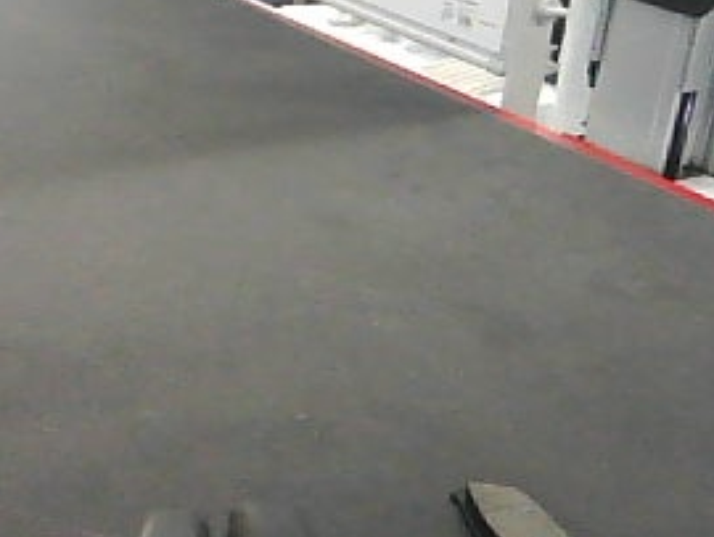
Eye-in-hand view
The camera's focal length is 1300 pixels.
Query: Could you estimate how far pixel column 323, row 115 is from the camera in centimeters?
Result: It's 111.0 cm away.
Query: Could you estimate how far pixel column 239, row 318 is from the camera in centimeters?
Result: It's 74.5 cm away.
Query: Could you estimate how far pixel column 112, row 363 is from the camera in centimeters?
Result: It's 67.9 cm away.
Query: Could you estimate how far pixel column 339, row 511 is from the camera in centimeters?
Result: It's 58.8 cm away.
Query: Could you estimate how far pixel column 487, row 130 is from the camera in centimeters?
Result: It's 112.2 cm away.
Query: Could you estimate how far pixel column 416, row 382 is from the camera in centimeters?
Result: It's 70.7 cm away.
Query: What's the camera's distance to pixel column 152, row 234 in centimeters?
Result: Estimated at 84.2 cm.
